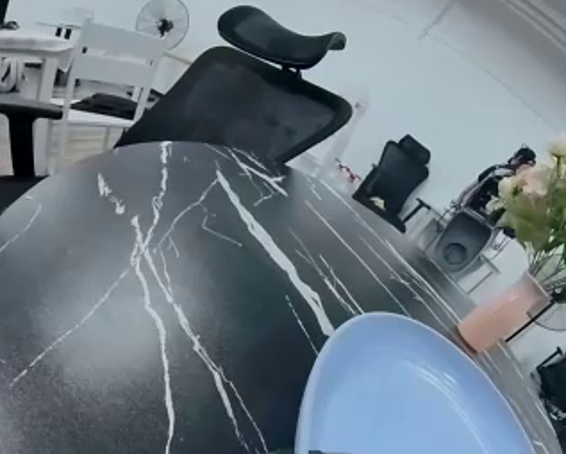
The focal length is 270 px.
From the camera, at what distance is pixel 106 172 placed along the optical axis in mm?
222

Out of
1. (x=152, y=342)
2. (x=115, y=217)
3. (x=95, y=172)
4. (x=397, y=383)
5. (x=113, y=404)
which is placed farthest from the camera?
(x=95, y=172)

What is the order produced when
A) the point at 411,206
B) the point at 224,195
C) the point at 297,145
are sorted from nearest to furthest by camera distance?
the point at 224,195
the point at 297,145
the point at 411,206

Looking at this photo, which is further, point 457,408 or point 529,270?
point 529,270

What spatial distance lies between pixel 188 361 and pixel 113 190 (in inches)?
6.25

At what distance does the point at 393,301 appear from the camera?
290 mm

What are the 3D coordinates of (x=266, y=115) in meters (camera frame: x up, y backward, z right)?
(0.278, -0.692, -0.040)

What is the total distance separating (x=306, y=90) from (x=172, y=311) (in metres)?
0.71

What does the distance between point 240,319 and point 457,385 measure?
191mm

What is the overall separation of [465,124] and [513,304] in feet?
8.95

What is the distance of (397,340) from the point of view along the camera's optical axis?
0.17 metres

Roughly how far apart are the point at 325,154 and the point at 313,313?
9.002 feet

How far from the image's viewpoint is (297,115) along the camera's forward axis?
2.230 feet

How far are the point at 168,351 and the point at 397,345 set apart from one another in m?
0.15

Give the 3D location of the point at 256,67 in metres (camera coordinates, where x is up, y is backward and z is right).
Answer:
(0.449, -0.757, -0.074)

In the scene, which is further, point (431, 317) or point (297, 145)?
point (297, 145)

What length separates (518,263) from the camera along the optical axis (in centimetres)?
216.9

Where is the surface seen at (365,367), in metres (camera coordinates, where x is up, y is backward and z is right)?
(-0.085, -0.147, 0.052)

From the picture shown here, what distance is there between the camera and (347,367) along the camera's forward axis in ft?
0.45

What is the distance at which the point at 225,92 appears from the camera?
742mm

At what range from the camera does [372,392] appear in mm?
136

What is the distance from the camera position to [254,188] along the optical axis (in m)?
0.35

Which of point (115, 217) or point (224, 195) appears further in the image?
point (224, 195)
